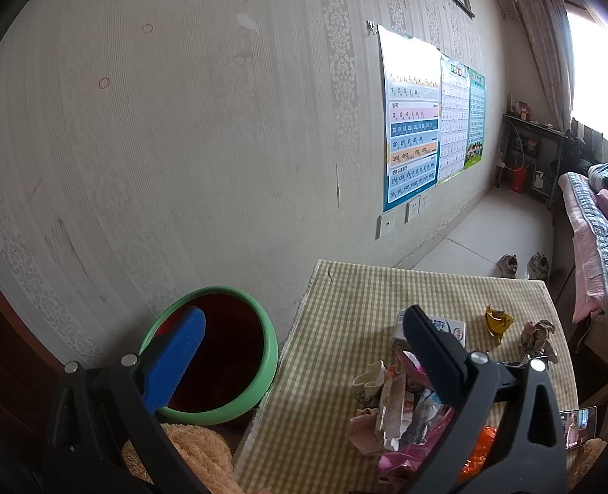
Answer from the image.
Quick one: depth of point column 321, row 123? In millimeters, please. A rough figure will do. 478 millimeters
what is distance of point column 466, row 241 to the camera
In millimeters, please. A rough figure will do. 1191 millimeters
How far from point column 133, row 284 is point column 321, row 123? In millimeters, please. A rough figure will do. 514 millimeters
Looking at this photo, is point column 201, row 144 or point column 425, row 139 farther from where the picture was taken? Point column 425, row 139
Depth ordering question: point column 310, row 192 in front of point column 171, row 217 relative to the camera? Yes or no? No
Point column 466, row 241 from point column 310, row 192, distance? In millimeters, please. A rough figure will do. 1142 millimeters
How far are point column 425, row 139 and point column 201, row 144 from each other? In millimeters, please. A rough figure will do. 750 millimeters
